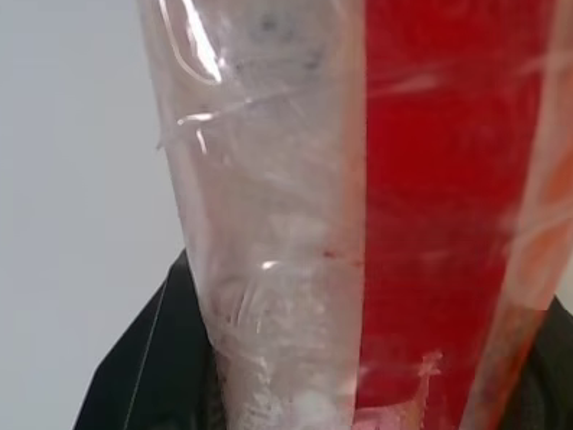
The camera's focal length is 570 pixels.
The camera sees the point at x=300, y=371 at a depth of 7 centimeters.
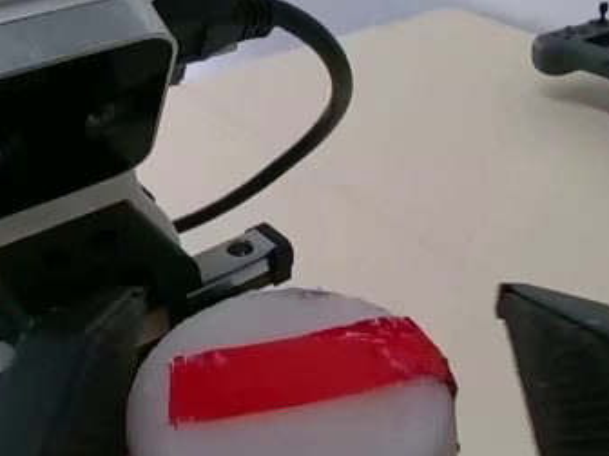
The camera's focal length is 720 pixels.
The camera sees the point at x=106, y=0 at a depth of 12 centimeters.
